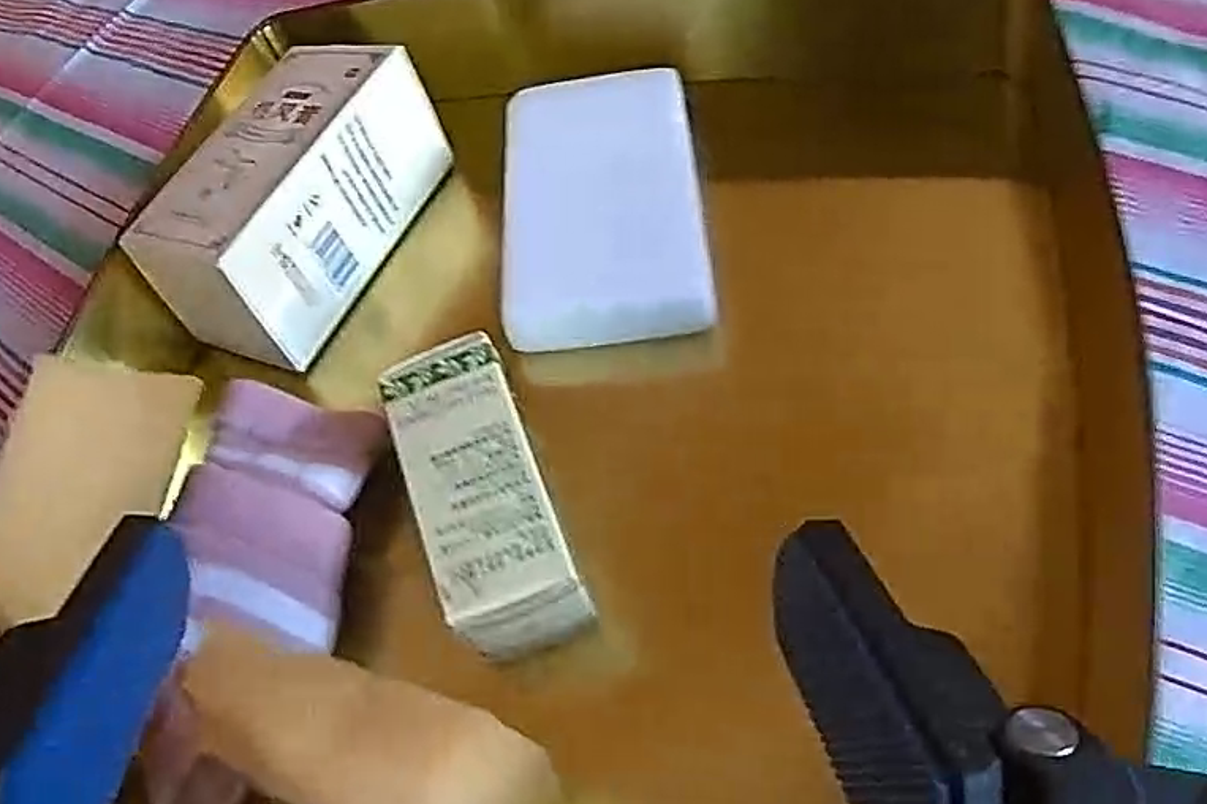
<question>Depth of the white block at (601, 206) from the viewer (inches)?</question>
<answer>10.9 in</answer>
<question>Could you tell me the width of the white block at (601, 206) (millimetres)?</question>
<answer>57 mm</answer>
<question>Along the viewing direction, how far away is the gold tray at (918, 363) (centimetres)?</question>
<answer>23.6 cm</answer>
